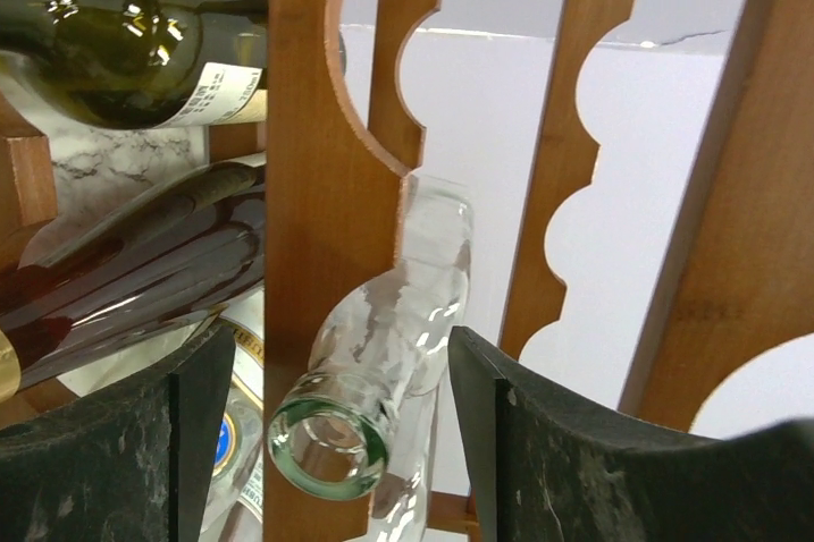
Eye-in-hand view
**Question:** Turning the photo upside down by spinning it 180 degrees, on which side would the wine rack at column 760, row 204 appear, left or right?
**Answer:** left

**Question:** If the gripper closed right now aiming at the wine bottle at column 151, row 272, on which side of the gripper, from the camera's view, would the wine bottle at column 151, row 272 be left behind, left or right?
**Answer:** left

